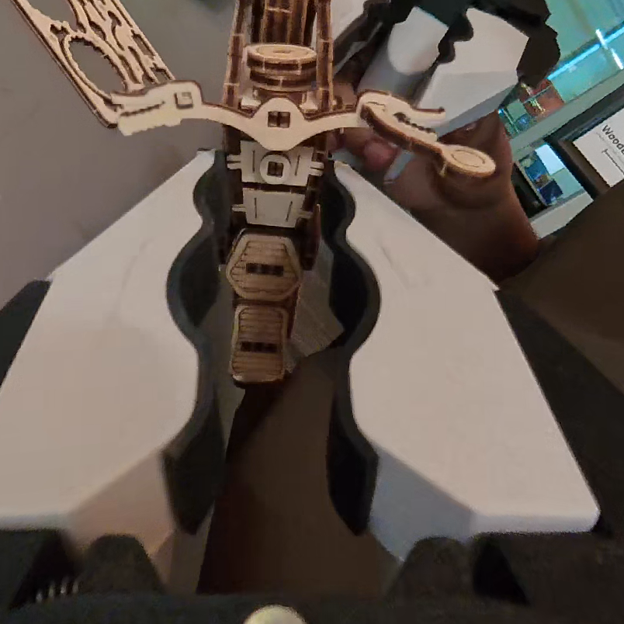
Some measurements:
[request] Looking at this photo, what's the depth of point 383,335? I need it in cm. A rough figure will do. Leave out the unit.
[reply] 9
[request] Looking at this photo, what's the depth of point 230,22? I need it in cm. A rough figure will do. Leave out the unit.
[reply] 47
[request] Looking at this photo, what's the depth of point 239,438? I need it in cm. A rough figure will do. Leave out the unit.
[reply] 24
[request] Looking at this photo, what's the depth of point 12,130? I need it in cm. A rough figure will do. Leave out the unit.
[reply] 20
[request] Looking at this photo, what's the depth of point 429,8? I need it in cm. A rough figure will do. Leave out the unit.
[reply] 24
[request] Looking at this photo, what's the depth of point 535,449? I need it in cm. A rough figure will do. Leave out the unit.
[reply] 7
